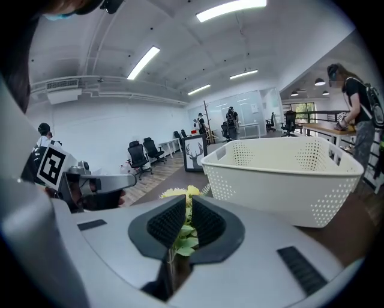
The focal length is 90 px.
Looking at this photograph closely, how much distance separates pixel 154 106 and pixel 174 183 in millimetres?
4627

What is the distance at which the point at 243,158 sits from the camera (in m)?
0.366

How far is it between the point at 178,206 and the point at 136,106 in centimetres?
443.5

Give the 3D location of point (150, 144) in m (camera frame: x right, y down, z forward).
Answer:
(-1.660, -0.294, 3.566)

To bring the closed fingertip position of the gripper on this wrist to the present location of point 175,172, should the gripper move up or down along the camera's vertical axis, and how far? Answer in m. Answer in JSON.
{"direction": "down", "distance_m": 0.080}

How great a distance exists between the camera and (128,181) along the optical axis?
5.92 inches

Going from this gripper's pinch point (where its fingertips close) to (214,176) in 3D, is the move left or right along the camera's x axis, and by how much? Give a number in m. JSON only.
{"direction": "right", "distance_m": 0.065}

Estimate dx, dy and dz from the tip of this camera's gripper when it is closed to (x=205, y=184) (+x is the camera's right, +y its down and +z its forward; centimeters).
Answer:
(7.1, 8.8, 26.5)

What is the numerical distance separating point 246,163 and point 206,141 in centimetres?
23.0

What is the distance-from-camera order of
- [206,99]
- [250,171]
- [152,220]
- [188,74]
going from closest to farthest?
1. [152,220]
2. [250,171]
3. [188,74]
4. [206,99]

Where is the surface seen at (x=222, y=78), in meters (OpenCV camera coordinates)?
(1.685, -3.879, 3.902)

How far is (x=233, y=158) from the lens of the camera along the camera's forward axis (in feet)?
1.251

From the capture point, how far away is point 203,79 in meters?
3.954

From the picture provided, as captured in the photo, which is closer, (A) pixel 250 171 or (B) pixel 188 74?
(A) pixel 250 171

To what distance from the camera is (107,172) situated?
7.658ft

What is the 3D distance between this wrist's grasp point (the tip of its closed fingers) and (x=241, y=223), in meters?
0.071

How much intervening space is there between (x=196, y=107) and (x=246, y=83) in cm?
316.0

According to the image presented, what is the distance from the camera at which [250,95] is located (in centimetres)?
350.9

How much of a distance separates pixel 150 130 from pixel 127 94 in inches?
68.07

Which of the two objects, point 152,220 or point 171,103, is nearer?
point 152,220

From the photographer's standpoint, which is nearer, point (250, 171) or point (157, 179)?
point (250, 171)

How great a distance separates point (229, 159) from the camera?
35.9 centimetres

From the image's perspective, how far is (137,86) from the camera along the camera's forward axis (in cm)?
299.4

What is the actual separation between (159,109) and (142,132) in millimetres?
1582

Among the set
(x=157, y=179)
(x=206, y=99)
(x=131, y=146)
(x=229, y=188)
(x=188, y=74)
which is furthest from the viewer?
(x=206, y=99)

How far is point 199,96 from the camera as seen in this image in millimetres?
4960

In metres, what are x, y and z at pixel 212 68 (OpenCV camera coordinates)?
(0.985, -3.802, 3.217)
